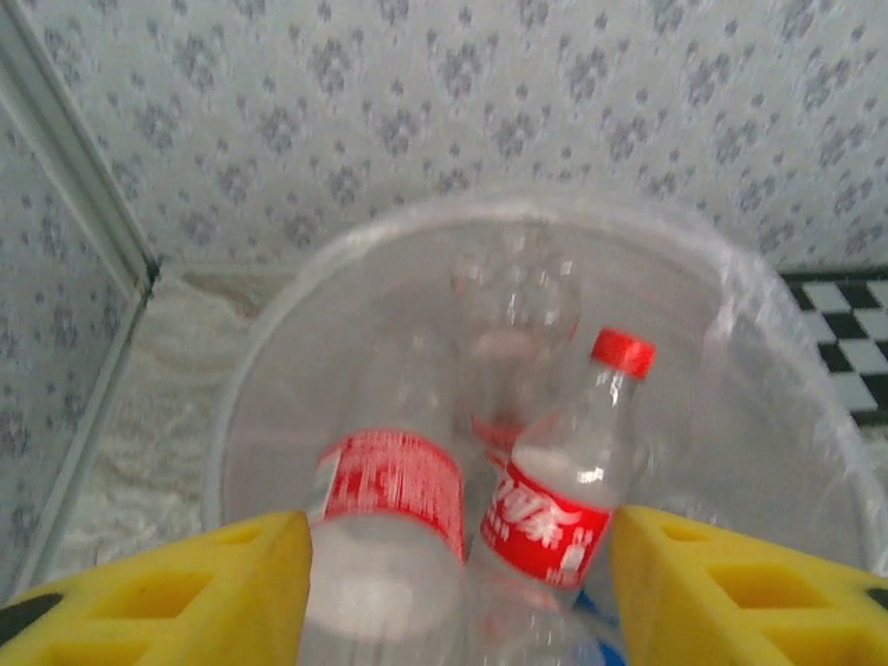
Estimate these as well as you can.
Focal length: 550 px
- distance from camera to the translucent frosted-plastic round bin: 26.6 centimetres
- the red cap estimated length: 2.9 centimetres
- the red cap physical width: 1.7 centimetres
